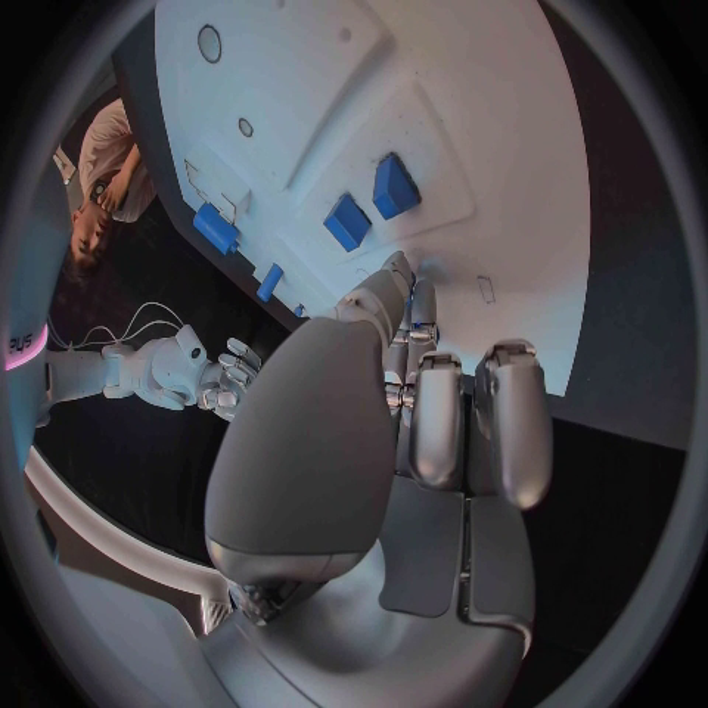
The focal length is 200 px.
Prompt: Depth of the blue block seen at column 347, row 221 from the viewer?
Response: 9.7 cm

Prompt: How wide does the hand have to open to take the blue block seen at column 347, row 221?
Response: 1.9 cm

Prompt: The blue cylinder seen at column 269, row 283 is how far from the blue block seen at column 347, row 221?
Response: 15.0 cm

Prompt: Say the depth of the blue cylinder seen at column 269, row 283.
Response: 21.3 cm

